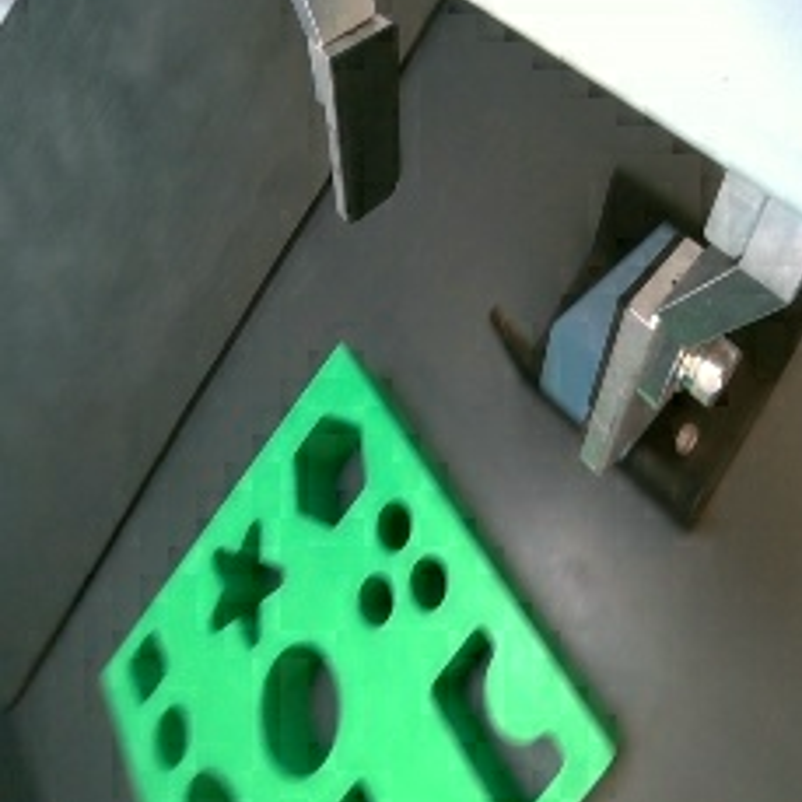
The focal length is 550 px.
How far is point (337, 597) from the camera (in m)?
0.308
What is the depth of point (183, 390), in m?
0.438
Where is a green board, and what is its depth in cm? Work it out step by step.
Pixel: (337, 663)
Edge pixels: (136, 801), (492, 564)
Span in pixels = √((492 − 136)² + (801 − 564)²) = 428 px
Actual span ≈ 24.3 cm
Distance = focal length × actual span / span in pixels = 550 × 24.3 / 428 = 31.2 cm
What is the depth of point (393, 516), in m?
0.320
